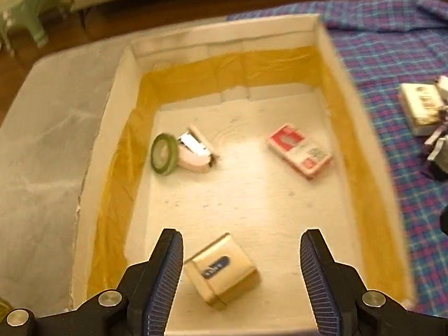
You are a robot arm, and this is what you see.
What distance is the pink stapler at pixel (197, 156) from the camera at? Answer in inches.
13.9
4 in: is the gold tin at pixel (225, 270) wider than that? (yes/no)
No.
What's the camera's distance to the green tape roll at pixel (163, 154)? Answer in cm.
36.2
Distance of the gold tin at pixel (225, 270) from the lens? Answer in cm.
25.0
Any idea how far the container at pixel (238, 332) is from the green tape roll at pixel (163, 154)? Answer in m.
0.242
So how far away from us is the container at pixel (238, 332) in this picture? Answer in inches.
6.2
